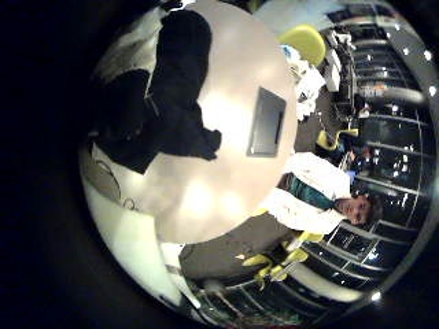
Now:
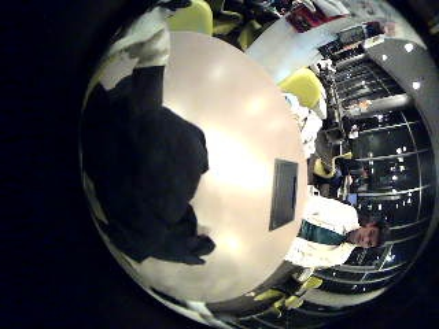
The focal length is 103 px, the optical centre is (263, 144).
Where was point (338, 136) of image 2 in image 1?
[348, 114]
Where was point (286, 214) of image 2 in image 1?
[267, 146]
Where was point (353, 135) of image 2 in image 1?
[363, 114]
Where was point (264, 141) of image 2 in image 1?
[249, 69]
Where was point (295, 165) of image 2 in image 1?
[282, 101]
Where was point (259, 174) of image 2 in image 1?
[241, 95]
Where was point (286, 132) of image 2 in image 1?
[275, 69]
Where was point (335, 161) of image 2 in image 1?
[339, 134]
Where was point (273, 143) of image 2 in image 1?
[259, 73]
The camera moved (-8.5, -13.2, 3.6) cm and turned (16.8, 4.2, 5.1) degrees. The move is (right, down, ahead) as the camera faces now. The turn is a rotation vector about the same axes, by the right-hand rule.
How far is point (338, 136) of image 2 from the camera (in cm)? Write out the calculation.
In image 1: (348, 114)
Lens distortion: too large to triangulate
Depth by eye ≈ 276.5 cm
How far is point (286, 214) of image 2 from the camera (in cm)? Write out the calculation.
In image 1: (267, 146)
Lens distortion: too large to triangulate
Depth by eye ≈ 31.2 cm
